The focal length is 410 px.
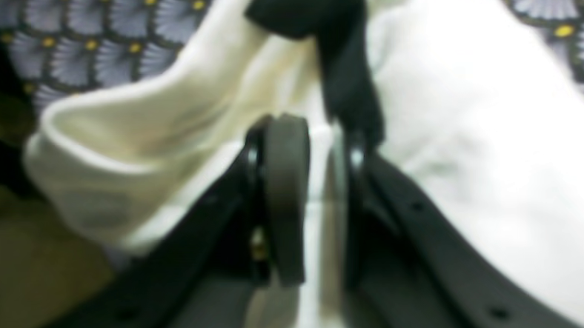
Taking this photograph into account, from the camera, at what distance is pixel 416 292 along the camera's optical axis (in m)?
0.069

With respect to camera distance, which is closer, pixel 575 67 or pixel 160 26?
pixel 575 67

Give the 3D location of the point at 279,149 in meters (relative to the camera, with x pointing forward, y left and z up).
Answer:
(0.096, 0.003, 0.003)

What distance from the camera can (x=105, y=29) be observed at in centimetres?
21.1

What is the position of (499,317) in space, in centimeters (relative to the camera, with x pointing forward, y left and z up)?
(5.6, -3.0, -2.2)

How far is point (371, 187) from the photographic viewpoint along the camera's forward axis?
9.0 centimetres

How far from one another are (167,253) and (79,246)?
1.069m

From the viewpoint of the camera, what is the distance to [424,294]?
0.216ft

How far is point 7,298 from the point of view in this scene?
40.19 inches

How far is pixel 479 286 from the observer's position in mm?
60

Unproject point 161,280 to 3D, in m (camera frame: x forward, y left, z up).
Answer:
(0.067, 0.021, -0.019)

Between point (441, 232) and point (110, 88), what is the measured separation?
177 mm

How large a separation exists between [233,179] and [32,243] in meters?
1.156

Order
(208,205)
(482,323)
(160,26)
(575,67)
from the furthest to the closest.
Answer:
(160,26), (575,67), (208,205), (482,323)

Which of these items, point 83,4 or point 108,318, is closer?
point 108,318

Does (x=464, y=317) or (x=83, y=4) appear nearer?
(x=464, y=317)

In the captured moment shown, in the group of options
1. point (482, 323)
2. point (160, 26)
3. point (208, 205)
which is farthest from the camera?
point (160, 26)

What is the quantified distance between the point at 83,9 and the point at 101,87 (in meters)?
0.048

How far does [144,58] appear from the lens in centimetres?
20.1

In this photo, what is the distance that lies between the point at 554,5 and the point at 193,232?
0.539 ft

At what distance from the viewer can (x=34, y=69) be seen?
0.213 metres

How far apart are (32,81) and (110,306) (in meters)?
0.191

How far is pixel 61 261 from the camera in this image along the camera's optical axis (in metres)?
1.009
